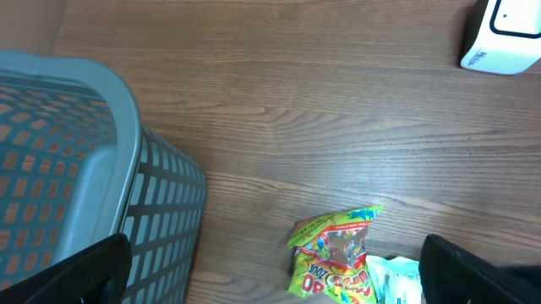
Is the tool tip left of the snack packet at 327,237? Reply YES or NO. YES
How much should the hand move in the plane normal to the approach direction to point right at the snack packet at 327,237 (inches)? right 3.1 in and down 8.0 in
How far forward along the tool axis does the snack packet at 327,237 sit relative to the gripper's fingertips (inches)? approx. 8.7 in
